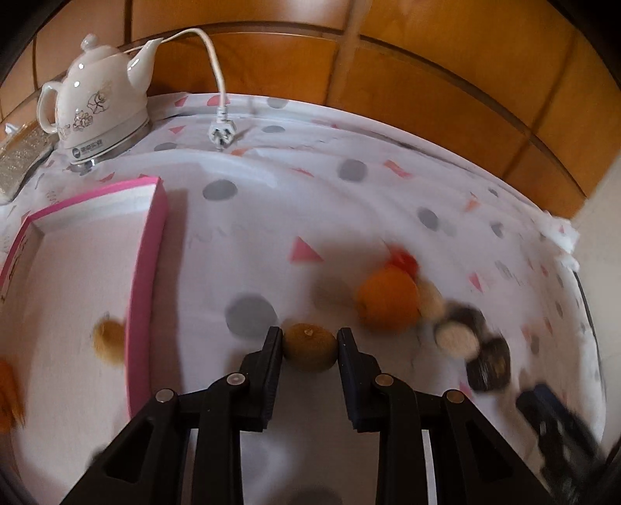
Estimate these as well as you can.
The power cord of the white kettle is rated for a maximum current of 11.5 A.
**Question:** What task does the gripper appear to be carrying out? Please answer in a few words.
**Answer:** Sorting produce into a box

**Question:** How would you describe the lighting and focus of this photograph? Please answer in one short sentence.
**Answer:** The lighting is rather dim and the image is somewhat soft, with dark corners.

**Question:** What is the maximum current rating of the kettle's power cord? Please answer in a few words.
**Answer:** 11.5 A

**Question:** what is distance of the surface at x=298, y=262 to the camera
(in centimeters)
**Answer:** 16.9cm.

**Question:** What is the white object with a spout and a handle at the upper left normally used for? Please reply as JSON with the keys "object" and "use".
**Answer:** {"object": "electric kettle", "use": "boiling water"}

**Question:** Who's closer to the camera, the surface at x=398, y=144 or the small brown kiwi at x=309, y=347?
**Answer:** The small brown kiwi at x=309, y=347.

